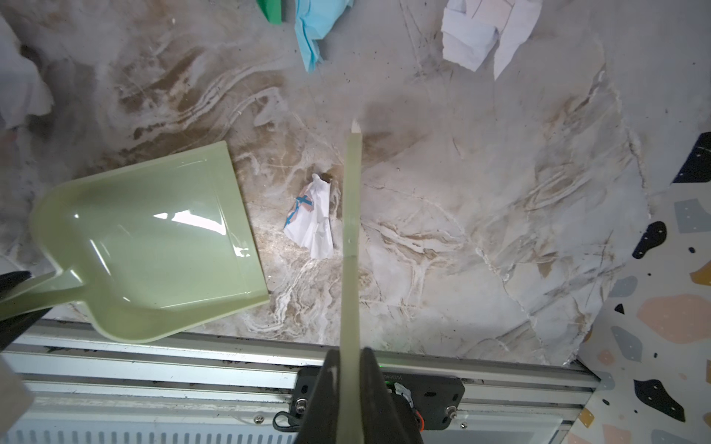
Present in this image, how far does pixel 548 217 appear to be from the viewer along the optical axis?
252 mm

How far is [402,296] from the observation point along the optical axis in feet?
0.833

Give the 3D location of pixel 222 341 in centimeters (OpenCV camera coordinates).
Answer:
(-12.4, 11.0, 24.2)

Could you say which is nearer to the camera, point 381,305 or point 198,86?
point 198,86

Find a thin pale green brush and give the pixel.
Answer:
(352, 230)

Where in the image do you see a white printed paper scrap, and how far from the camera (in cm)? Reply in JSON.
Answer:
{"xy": [313, 219], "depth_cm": 21.6}

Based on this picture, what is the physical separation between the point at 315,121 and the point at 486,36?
137mm

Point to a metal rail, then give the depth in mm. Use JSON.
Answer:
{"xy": [193, 369], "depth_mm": 243}

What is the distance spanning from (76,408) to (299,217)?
0.891 feet

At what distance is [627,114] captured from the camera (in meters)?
0.232

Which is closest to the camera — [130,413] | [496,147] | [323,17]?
[323,17]

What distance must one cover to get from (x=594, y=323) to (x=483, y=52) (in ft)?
1.307

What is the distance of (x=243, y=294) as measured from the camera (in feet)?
0.744

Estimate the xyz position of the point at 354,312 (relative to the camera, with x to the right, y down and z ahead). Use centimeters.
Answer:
(0.2, 3.3, 9.5)

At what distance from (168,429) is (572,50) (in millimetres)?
502

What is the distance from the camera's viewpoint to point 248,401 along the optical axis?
26.4 cm

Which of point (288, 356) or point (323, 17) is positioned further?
point (288, 356)

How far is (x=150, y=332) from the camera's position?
0.197 meters

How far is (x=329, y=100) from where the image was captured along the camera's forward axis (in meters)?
0.191

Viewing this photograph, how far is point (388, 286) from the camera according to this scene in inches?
9.75
